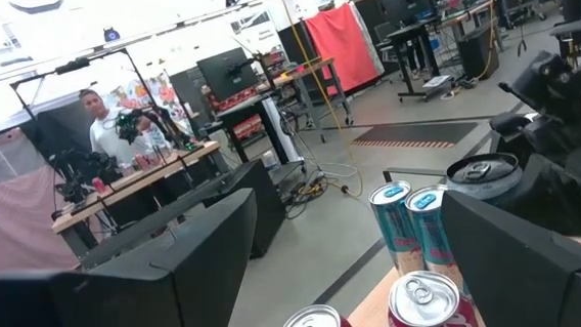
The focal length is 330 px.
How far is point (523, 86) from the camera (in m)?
0.232
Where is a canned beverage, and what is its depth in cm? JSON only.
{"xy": [429, 304], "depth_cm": 24.3}
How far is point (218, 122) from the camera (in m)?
3.265
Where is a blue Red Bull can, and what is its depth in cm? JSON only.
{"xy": [423, 202], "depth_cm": 34.8}
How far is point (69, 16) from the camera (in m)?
3.753
